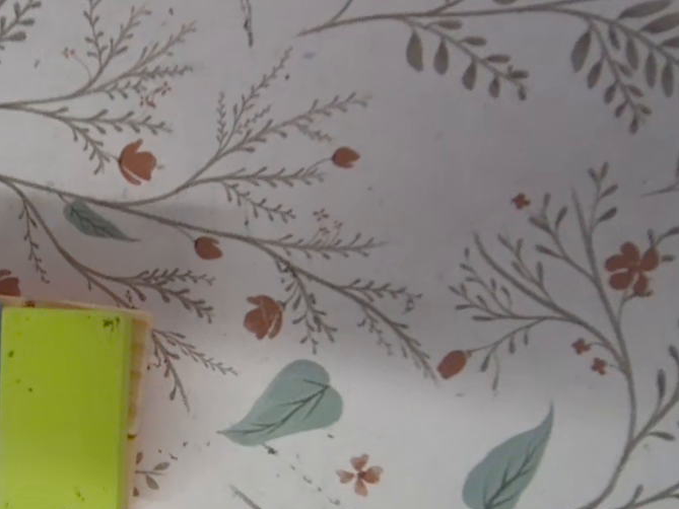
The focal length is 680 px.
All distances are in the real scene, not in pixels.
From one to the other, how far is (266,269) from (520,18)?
9.2cm

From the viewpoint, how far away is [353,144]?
0.210 m

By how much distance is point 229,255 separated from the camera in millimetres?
199

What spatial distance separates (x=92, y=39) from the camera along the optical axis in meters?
0.199

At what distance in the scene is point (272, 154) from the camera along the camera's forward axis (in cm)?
20.5

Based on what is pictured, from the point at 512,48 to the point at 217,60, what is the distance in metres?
0.079

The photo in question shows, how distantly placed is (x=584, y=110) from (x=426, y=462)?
9.8cm

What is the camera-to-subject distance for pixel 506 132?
8.57 inches

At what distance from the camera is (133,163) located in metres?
0.197

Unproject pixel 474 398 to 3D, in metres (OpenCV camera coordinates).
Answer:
(0.034, 0.038, 0.207)

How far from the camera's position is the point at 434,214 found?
21.1 centimetres

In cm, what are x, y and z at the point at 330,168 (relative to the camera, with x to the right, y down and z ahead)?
(-0.5, -2.2, 20.7)

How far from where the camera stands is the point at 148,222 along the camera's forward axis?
196mm

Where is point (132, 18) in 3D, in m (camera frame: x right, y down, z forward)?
(-0.060, -0.065, 0.202)

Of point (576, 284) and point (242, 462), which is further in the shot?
point (576, 284)

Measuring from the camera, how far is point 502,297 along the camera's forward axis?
212mm

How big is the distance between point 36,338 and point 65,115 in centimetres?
7.8

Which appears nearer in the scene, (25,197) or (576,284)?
(25,197)

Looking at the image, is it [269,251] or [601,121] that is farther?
[601,121]

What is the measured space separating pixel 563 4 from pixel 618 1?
0.014m

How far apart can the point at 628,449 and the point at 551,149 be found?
0.078 metres
